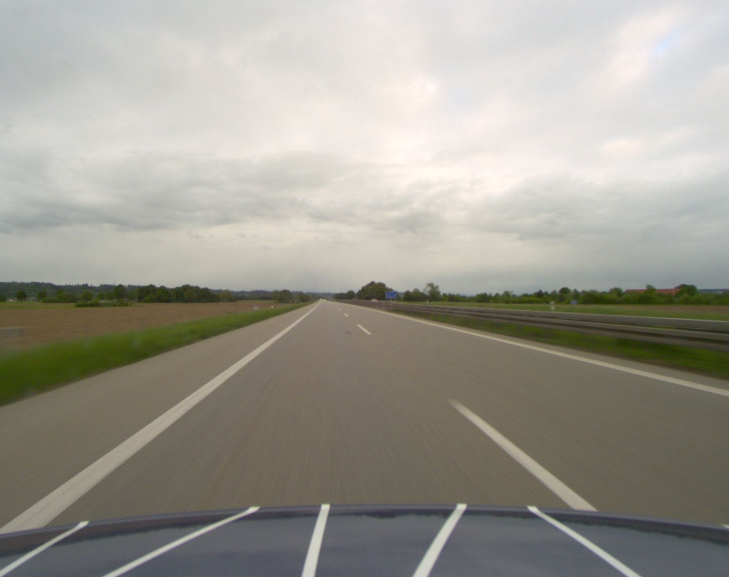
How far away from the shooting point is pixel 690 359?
29.4ft

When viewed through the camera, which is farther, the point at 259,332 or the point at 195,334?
the point at 259,332

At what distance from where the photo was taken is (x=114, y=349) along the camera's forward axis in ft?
33.5

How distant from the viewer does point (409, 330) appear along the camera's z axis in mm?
19753

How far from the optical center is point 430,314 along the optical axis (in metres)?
30.2

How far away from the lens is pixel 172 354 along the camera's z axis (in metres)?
12.5

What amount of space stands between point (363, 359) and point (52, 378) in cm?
711

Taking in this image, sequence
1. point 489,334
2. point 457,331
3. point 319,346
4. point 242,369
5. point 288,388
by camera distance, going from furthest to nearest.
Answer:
point 457,331
point 489,334
point 319,346
point 242,369
point 288,388

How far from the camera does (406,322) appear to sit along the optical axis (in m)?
25.5

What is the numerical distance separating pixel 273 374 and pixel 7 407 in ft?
15.6

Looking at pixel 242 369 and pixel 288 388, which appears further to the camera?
pixel 242 369

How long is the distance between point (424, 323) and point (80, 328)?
33.4 m

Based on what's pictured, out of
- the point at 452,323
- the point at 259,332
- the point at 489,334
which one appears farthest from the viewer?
the point at 452,323

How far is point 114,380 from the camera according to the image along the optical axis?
841cm

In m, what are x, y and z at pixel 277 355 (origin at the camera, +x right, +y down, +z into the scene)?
(-2.65, 2.02, 11.82)

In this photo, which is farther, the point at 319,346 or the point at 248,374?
the point at 319,346

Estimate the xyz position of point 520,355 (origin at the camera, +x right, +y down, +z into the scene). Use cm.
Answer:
(403, 179, 1106)

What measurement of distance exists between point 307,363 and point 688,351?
26.0 ft

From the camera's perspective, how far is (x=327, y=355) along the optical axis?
11.6 meters

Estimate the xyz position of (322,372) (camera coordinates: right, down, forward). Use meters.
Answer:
(-0.99, 1.90, 8.94)

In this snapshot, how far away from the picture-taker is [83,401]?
659 cm

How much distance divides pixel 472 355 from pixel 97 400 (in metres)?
8.84

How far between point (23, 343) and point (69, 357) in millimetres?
21754
